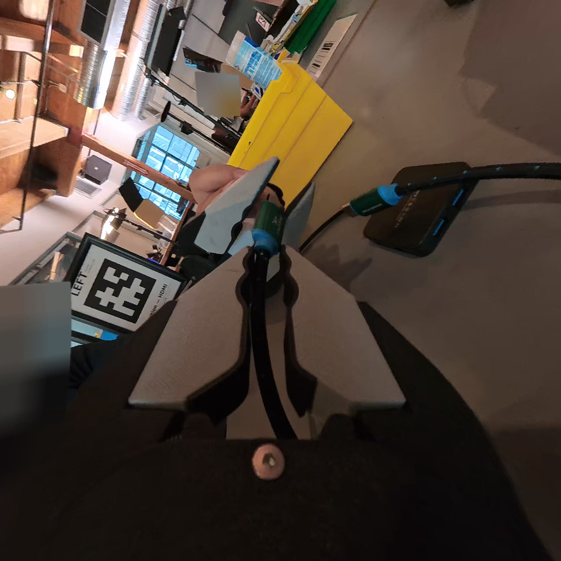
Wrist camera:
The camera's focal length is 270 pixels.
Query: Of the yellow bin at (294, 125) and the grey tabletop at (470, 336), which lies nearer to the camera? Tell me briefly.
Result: The grey tabletop.
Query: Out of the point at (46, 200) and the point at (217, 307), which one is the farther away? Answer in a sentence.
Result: The point at (46, 200) is further away.
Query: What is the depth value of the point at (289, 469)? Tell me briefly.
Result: Roughly 5.0 cm.
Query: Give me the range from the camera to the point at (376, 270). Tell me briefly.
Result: Depth: 21.4 cm.
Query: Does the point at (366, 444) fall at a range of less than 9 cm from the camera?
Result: yes
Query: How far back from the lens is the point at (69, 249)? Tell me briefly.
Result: About 443.8 cm.
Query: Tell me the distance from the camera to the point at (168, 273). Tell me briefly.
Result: Looks like 80.3 cm.
